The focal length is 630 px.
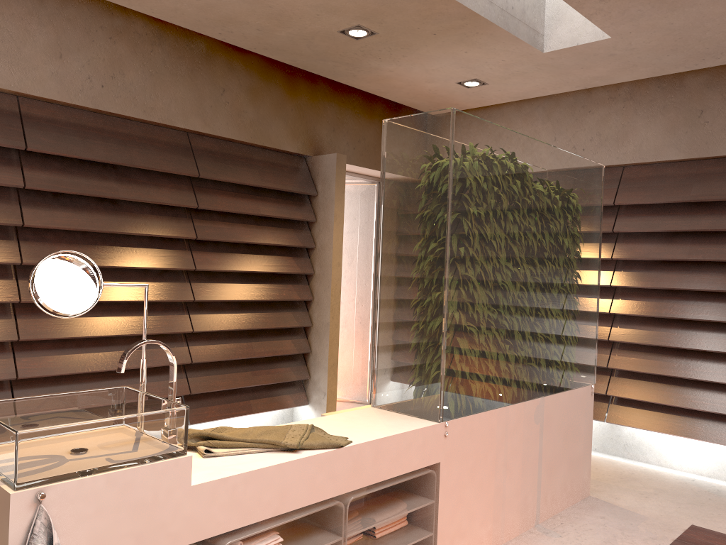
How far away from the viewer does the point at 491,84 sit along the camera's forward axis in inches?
171

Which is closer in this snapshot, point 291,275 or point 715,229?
point 715,229

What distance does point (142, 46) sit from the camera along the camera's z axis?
3.62 m

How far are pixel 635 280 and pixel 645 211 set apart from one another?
0.48 meters

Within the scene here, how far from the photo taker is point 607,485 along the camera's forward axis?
363 cm

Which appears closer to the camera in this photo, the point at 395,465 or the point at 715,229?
the point at 395,465

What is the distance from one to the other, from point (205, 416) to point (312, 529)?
2020 millimetres

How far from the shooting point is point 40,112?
10.7ft

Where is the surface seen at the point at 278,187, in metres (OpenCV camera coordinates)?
(-0.58, -0.58, 4.28)

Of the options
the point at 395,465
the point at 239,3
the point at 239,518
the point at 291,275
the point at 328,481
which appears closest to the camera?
the point at 239,518

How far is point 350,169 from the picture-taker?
5.11m

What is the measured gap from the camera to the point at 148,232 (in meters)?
3.60

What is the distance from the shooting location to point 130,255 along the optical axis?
356cm

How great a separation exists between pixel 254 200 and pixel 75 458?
9.67 ft

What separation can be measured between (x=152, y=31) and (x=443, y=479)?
2950 millimetres

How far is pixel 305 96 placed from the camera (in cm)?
453

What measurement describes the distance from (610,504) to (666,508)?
0.93 ft

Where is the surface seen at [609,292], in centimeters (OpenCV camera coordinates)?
(175, 14, 446)

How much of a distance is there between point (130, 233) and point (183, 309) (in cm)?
59

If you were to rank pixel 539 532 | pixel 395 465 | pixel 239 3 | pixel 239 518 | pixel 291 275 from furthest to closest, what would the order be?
pixel 291 275 → pixel 239 3 → pixel 539 532 → pixel 395 465 → pixel 239 518

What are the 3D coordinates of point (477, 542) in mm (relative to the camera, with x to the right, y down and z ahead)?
(476, 1121, 2613)

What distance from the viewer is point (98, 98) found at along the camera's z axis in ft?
11.3

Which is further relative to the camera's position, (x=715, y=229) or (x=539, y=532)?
(x=715, y=229)
